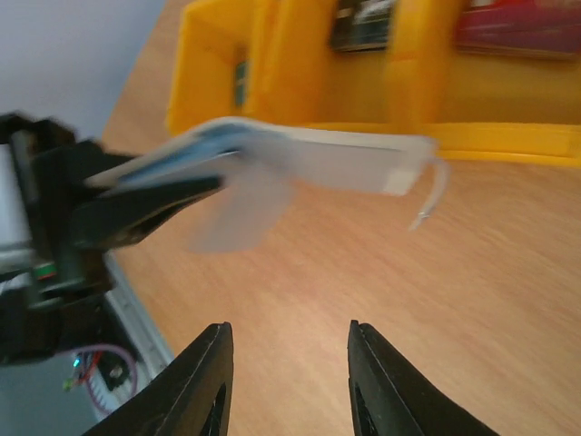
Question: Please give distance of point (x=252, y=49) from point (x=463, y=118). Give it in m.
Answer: Around 0.191 meters.

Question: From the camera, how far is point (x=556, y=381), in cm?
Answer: Roughly 23.3 centimeters.

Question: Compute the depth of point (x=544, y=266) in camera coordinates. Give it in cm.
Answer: 24.6 centimeters or so.

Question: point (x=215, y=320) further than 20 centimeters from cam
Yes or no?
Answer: yes

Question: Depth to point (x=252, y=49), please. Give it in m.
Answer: Close to 0.322 meters.

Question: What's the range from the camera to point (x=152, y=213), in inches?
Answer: It's about 7.5 inches away.

